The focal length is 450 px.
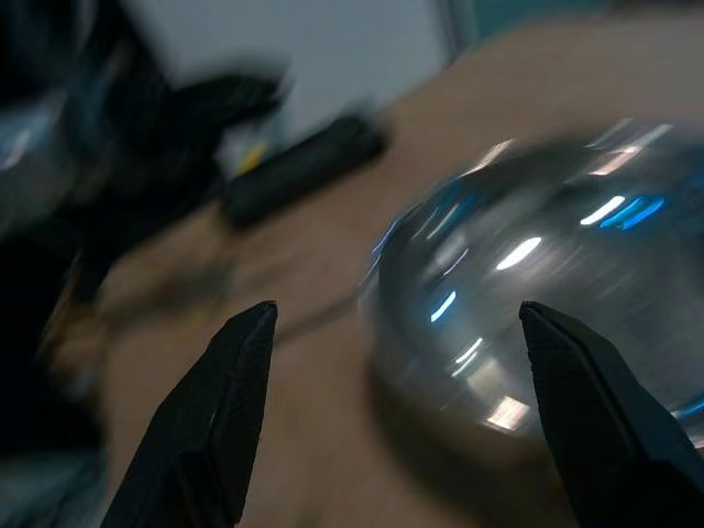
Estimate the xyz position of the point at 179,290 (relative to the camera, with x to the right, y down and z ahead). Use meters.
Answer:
(-0.152, 0.028, 0.395)

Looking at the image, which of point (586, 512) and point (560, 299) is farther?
point (560, 299)

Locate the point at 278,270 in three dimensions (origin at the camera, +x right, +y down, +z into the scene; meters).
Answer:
(-0.059, 0.009, 0.360)

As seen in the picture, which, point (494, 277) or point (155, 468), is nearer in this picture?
point (155, 468)

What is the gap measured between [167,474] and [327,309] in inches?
8.81

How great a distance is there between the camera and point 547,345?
0.091 m

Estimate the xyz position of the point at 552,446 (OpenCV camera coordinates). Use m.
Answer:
(0.040, 0.037, 0.088)

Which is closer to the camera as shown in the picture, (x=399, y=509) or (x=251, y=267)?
(x=399, y=509)

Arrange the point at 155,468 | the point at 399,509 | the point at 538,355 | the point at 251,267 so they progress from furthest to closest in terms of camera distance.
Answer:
1. the point at 251,267
2. the point at 399,509
3. the point at 538,355
4. the point at 155,468

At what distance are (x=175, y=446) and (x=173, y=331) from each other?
31.1 cm

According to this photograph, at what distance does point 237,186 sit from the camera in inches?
18.27

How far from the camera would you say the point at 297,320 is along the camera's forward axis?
11.32 inches

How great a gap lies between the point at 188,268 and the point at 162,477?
37.9 centimetres

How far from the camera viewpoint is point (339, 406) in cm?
21.9

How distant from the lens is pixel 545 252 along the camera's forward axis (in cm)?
22.0

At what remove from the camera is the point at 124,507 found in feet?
0.203

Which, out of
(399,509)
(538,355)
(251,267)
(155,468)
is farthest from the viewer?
(251,267)

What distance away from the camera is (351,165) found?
0.450 metres

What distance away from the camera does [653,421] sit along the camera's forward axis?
0.221 ft

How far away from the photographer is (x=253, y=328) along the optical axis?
0.297ft

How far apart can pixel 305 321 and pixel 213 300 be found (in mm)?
115

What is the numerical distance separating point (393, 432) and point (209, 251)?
0.289 metres

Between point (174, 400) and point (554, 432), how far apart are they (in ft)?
0.235
